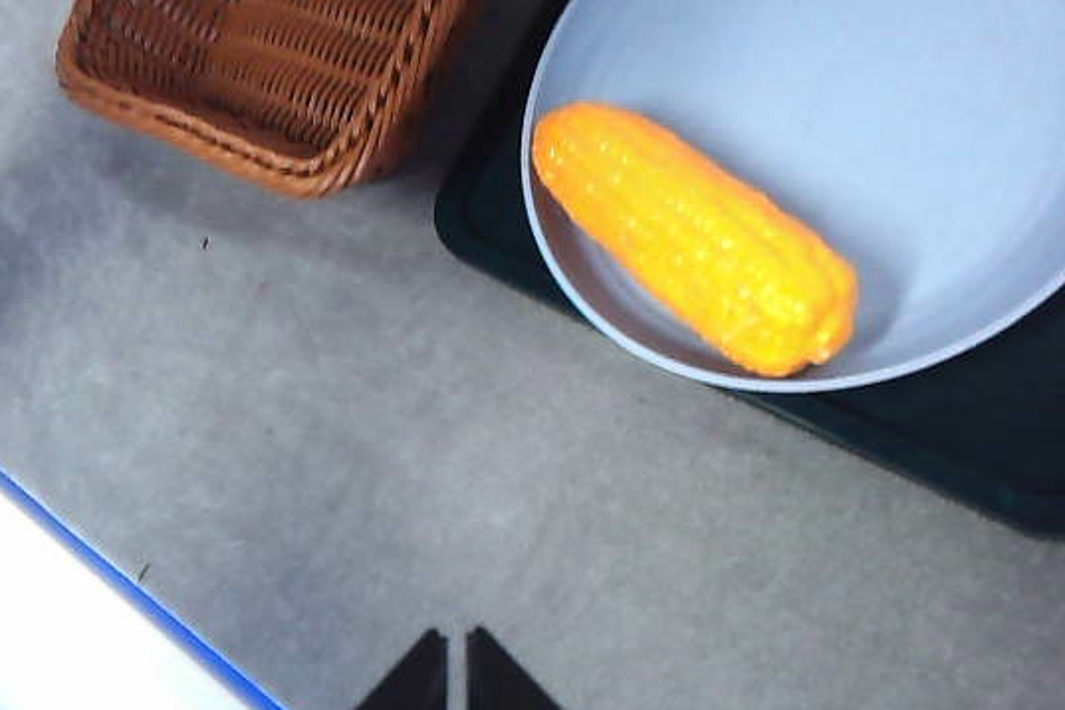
In reality, the corn at (695,238) is 5 centimetres wide.
At its longest, the corn at (695,238) measures roughly 13 centimetres.
From the plate at (913,88) to the corn at (695,238) it is 10 centimetres.
